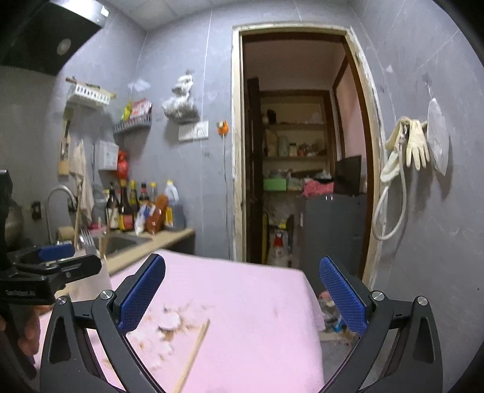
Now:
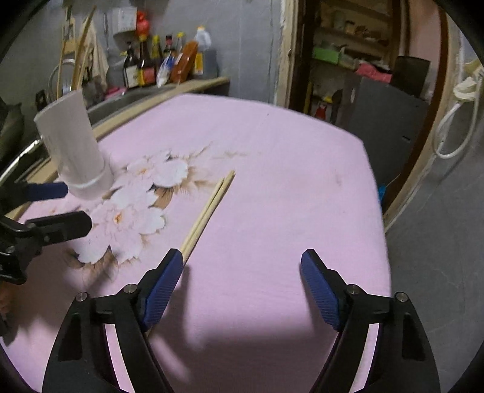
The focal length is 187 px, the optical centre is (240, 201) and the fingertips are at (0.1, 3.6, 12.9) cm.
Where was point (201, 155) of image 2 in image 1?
[187, 309]
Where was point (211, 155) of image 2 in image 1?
[193, 308]
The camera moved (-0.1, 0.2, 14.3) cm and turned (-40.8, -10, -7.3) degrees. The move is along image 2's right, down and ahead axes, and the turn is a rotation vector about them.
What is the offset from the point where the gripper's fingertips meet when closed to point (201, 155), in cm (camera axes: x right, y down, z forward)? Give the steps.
Same point in image 1: (187, 309)
Lens distortion: too large to triangulate
Depth ≈ 22.8 cm
Right of the camera ≈ -4.9 cm
Down from the camera ≈ -5.8 cm
From the fingertips = (right, down, depth) − fingertips = (-4.9, -5.8, 22.8) − (0.1, 3.6, 12.9) = (-5.0, -9.4, 9.9) cm
Is that point where the fingertips would close? no
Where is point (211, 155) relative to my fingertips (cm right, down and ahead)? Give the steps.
Same point in image 1: (193, 308)
Lens distortion: too large to triangulate
Depth ≈ 22.8 cm
Right of the camera ≈ -3.6 cm
Down from the camera ≈ -5.8 cm
From the fingertips = (right, down, depth) − fingertips = (-3.6, -5.8, 22.8) − (0.1, 3.6, 12.9) = (-3.7, -9.4, 9.9) cm
Is that point where the fingertips would close? no
